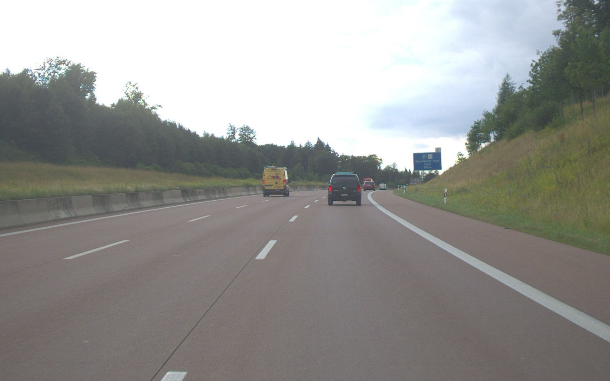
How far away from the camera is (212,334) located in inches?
408

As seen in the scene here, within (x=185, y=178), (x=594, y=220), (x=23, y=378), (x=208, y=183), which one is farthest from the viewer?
(x=208, y=183)

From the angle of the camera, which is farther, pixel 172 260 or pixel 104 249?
pixel 104 249

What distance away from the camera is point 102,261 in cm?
1911

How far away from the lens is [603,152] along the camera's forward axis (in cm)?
5418

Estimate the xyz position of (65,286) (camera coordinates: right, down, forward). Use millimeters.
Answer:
(-3278, 1364, 15012)

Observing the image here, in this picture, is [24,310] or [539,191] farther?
[539,191]

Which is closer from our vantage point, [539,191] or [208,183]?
[539,191]

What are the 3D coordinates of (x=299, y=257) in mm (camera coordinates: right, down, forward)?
(-61, 1319, 20312)

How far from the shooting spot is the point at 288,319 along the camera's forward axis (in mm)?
11587

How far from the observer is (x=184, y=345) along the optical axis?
32.1 feet

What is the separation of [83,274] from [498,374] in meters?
9.62

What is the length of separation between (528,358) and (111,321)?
4515 mm

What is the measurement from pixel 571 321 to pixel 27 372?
231 inches

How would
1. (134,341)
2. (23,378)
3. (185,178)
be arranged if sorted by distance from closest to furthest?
1. (23,378)
2. (134,341)
3. (185,178)

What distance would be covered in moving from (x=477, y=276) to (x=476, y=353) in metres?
7.55

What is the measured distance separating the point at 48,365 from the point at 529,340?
14.4ft

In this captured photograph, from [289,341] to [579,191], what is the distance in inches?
1359

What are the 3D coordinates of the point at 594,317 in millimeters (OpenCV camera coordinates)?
(3192, 1421, 11910)

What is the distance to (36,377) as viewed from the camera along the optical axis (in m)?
8.20

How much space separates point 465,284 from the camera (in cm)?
1545

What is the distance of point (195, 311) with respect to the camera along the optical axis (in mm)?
12171

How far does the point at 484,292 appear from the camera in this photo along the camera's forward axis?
14.4m
